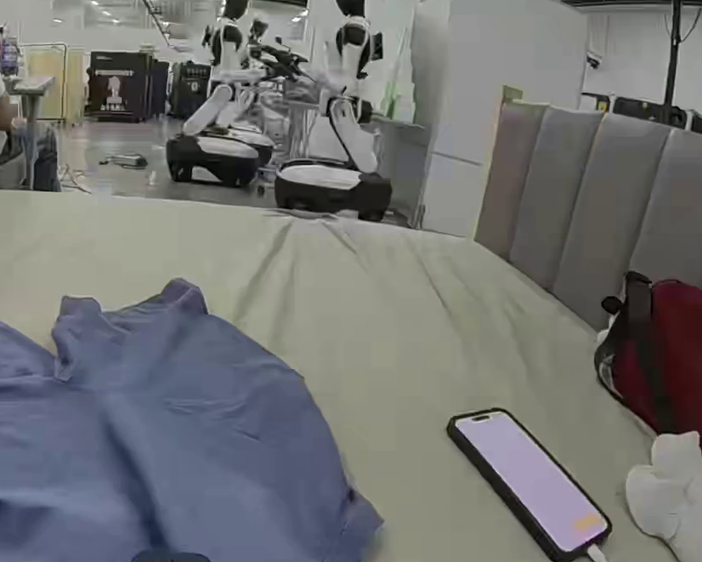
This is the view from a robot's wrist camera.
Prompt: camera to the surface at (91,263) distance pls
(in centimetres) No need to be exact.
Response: About 55 centimetres from the camera.

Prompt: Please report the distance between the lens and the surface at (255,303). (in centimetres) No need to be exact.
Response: 55 centimetres.

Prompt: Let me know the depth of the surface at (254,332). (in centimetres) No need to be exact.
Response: Approximately 48 centimetres.

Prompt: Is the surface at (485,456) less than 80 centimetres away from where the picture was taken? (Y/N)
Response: Y

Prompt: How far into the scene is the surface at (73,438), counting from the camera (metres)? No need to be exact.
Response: The depth is 0.26 metres.

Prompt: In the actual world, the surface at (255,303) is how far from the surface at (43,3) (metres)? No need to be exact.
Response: 7.85 metres

